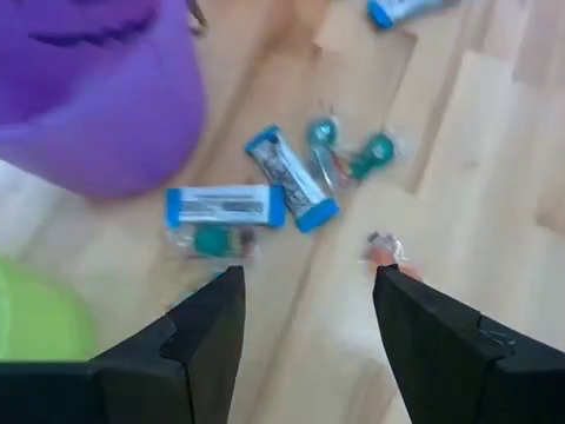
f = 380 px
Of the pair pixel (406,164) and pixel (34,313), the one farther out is pixel (406,164).
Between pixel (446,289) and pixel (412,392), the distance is 21.7 centimetres.
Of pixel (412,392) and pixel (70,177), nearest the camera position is pixel (412,392).
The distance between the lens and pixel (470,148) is 31.5 centimetres.
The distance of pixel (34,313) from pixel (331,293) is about 18.8 centimetres.
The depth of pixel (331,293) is 28.1 centimetres.
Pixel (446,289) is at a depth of 27.9 centimetres.
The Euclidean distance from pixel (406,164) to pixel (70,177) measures 24.9 centimetres.
